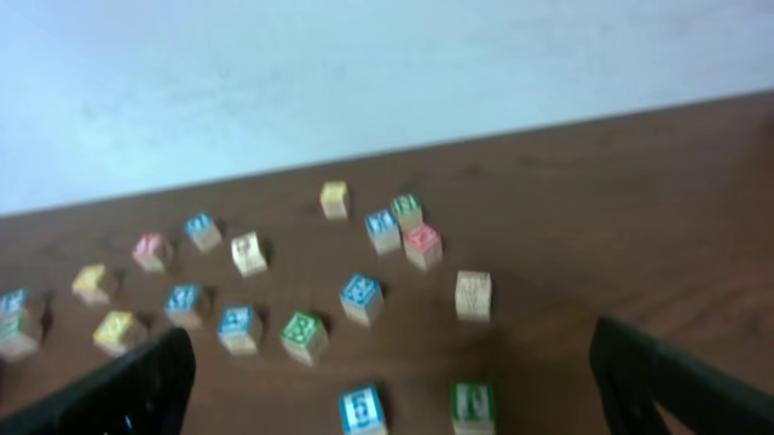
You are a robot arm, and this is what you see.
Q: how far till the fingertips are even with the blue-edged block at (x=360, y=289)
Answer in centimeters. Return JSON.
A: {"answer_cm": 24.7}
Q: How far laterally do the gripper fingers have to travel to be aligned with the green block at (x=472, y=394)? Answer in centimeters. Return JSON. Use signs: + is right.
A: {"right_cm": 6.6}
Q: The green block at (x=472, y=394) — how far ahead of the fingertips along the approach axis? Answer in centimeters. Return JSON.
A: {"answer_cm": 14.1}
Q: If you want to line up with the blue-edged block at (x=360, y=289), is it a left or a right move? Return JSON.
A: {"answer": "left"}
